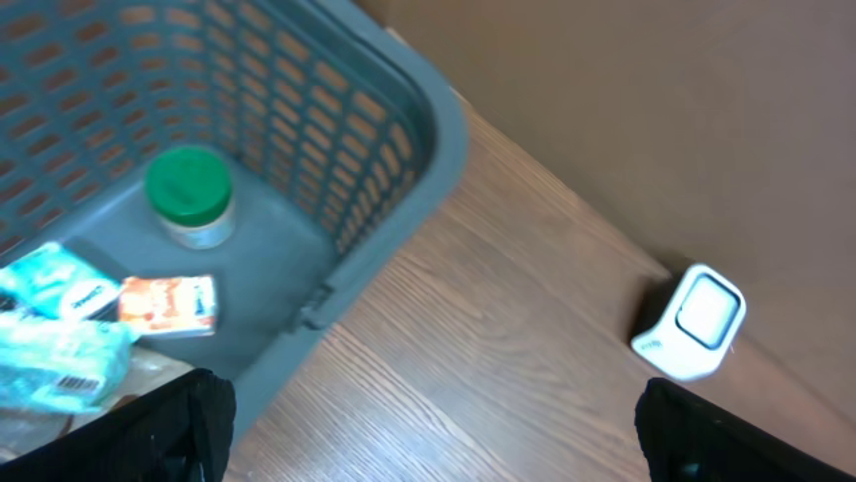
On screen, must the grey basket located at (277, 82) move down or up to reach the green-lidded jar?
down
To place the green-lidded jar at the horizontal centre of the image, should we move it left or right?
right
